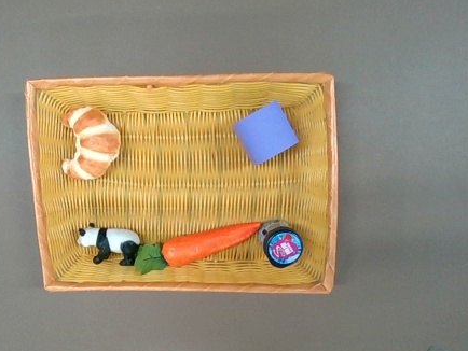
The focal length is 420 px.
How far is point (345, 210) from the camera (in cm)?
59.6
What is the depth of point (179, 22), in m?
0.572
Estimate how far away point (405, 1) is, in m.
0.551
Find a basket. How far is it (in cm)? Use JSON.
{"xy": [182, 177], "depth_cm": 59.9}
